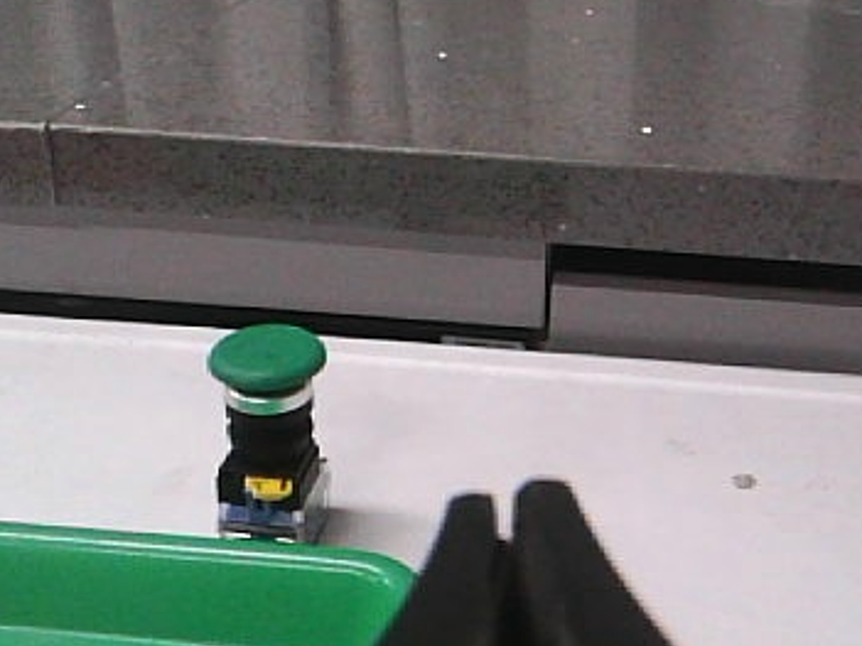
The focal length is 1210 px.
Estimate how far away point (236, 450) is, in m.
0.402
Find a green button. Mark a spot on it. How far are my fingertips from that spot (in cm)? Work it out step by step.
Where the fingertips would meet: at (529, 581), depth ≈ 11.7 cm
Green button: at (273, 357), depth ≈ 39.7 cm
Ahead = object depth − fingertip depth = 39.7 − 11.7 = 28.0 cm
Right of the fingertips ≈ -7.7 cm
Down from the fingertips ≈ 0.4 cm
Straight-line distance = √(ahead² + right² + down²) = √(28.0² + (-7.7)² + 0.4²) = 29.0 cm
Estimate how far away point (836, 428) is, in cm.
50.8
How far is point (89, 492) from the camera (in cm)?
45.4
